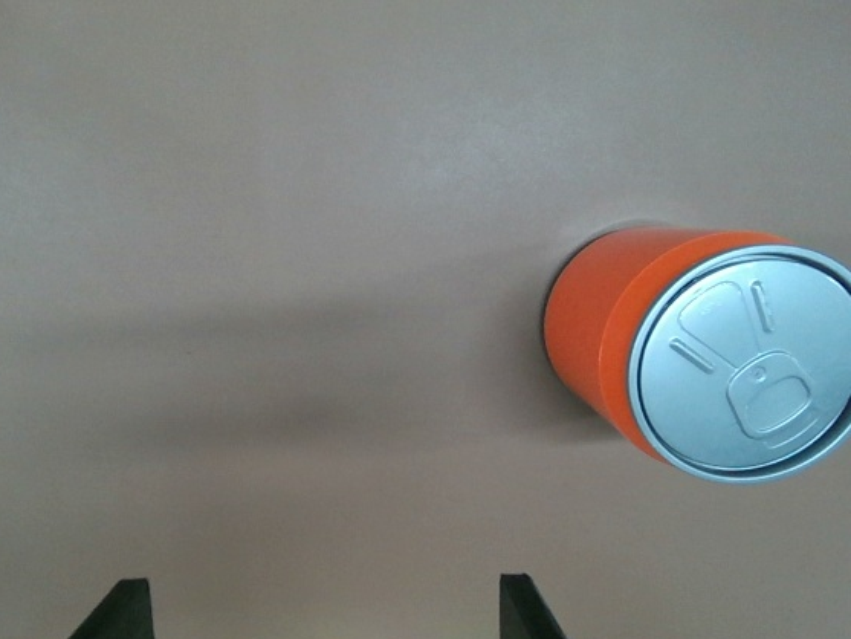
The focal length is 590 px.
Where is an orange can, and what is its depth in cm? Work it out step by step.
Location: (692, 335)
Opposite edges: (697, 230), (697, 474)
Span in pixels = 474 - 230 = 244 px
True span ≈ 17.3 cm
Distance = focal length · true span / span in pixels = 590 · 17.3 / 244 = 41.8 cm
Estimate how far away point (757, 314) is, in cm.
38.4
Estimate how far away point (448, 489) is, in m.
0.643
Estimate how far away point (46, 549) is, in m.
0.693
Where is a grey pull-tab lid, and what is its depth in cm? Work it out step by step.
Location: (740, 360)
Opposite edges: (739, 249), (739, 480)
Span in pixels = 480 - 249 = 231 px
True span ≈ 16.1 cm
Distance = focal length · true span / span in pixels = 590 · 16.1 / 231 = 41.1 cm
